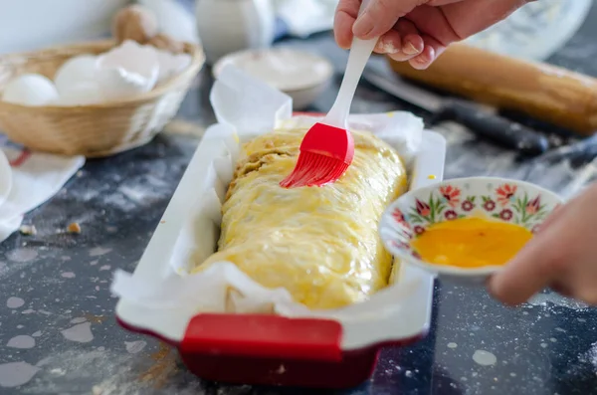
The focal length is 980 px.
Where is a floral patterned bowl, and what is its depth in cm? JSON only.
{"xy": [463, 205], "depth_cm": 56.2}
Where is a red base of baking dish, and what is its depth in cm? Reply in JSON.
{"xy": [272, 350], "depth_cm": 47.9}
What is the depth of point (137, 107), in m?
0.76
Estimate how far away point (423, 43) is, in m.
0.70
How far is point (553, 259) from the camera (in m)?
0.46
